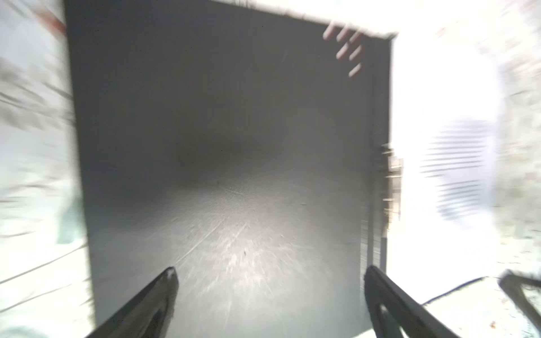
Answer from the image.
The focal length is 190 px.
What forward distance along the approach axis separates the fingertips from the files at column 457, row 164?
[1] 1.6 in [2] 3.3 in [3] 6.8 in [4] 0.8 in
3
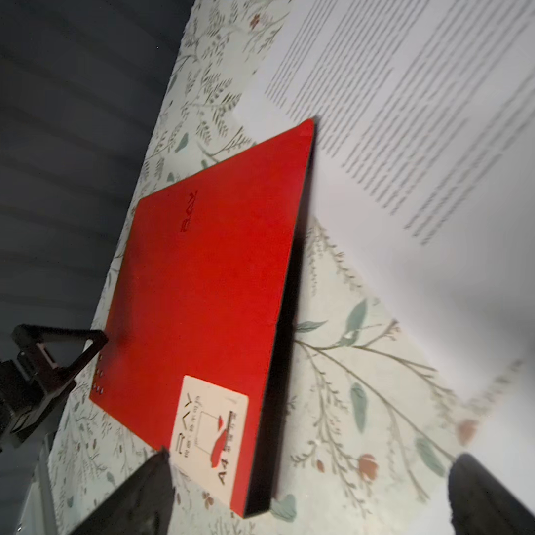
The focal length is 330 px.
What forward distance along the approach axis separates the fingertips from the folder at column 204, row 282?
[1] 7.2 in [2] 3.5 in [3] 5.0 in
1
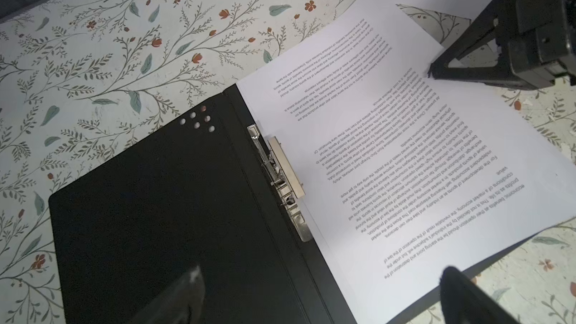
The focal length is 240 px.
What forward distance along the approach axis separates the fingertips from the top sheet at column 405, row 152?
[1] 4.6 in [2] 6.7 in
2
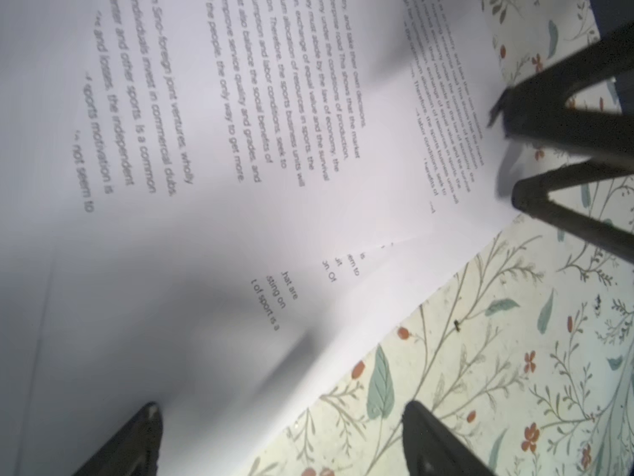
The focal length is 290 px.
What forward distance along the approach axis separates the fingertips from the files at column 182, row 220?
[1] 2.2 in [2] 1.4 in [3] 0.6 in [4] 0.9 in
2
